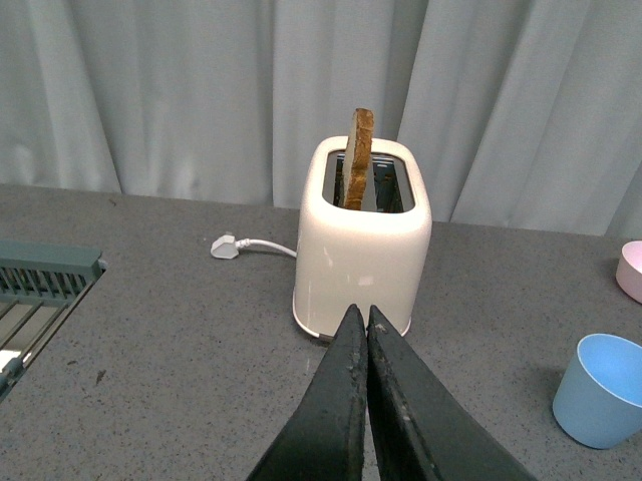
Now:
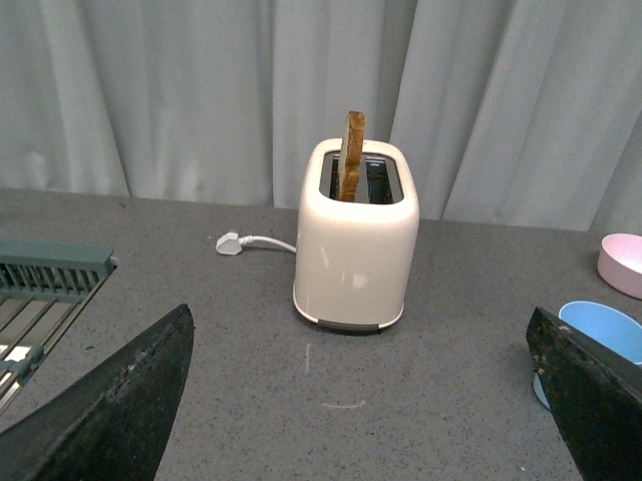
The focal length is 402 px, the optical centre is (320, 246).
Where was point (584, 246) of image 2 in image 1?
[601, 252]
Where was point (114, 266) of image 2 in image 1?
[103, 269]
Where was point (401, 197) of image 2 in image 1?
[412, 205]
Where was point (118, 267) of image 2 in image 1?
[107, 270]
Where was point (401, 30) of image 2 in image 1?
[412, 19]
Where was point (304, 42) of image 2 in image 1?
[307, 31]
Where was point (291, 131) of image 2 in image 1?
[292, 127]
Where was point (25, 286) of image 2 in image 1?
[8, 288]
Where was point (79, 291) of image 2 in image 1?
[66, 294]
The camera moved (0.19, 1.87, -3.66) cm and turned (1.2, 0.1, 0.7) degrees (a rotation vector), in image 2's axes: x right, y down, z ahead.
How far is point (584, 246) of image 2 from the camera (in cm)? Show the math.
In image 1: (601, 252)
Lens distortion: small
Without the rotation = (601, 252) rotated by (-1.2, -0.1, -0.7) degrees = (600, 257)
Disparity in x = 600 − 584 = 16 px
Pixels from centre = 600 − 320 = 280 px
Depth = (focal length × move right − pixels from centre × move ahead) ÷ disparity = (402 × 0.19 − 280 × (-3.66)) ÷ 16 = (76.38 − (-1024.8)) ÷ 16 = 1101.18 ÷ 16 = 68.8 cm
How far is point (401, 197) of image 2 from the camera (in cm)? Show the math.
In image 1: (412, 205)
Lens distortion: small
Without the rotation = (412, 205) rotated by (-1.2, -0.1, -0.7) degrees = (411, 212)
Disparity in y = 212 − 197 = 15 px
Pixels from centre = 212 − 246 = -34 px
Depth = (focal length × move down − pixels from centre × move ahead) ÷ disparity = (402 × 1.87 − (-34) × (-3.66)) ÷ 15 = (751.74 − 124.44) ÷ 15 = 627.3 ÷ 15 = 41.8 cm
